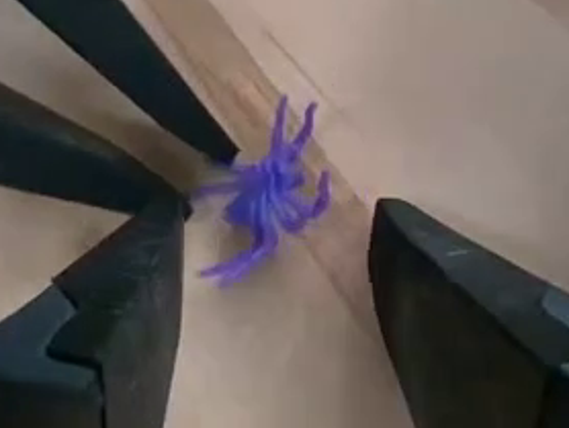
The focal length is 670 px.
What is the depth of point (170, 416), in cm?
11.5
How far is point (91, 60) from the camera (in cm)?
10.5
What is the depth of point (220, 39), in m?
0.135
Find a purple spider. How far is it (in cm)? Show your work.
Pixel: (267, 209)
Edge pixels: (233, 166), (301, 228)
Apparent span = sqrt((301 - 233)^2 + (228 - 166)^2) = 92 px
Physical span: about 1.7 cm
Distance = focal length * physical span / apparent span = 670 * 1.7 / 92 = 12.4 cm
